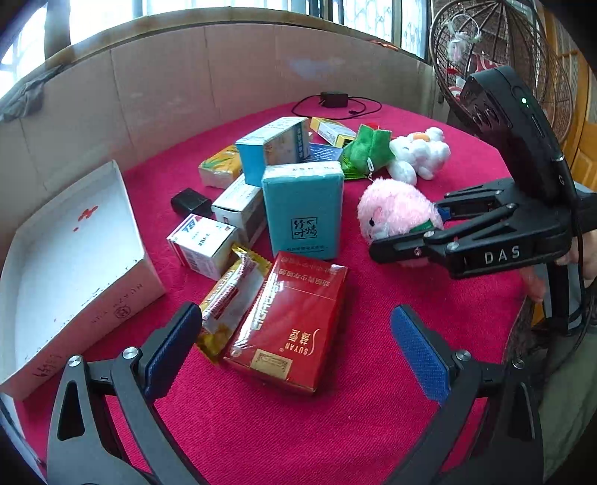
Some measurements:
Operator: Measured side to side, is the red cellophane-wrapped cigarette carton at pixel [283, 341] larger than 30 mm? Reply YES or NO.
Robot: YES
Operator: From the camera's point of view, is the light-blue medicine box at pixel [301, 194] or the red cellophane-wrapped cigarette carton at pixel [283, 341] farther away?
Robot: the light-blue medicine box
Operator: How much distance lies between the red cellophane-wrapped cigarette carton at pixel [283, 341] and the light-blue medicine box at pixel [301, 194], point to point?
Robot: 3.4 in or so.
